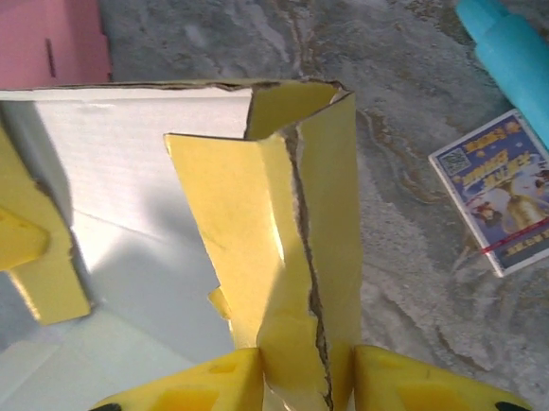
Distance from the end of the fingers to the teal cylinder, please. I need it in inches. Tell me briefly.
8.6 inches.
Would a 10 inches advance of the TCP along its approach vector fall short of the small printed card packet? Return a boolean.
false
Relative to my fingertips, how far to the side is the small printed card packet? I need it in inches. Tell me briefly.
Probably 5.0 inches right.
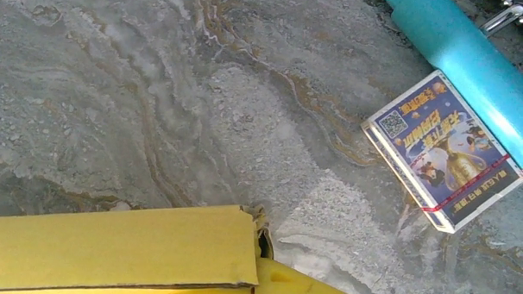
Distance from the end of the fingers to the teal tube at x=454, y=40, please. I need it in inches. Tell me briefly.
7.9 inches.
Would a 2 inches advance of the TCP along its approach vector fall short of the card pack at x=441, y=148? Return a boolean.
true
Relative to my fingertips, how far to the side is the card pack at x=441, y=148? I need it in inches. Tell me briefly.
Probably 4.8 inches right.
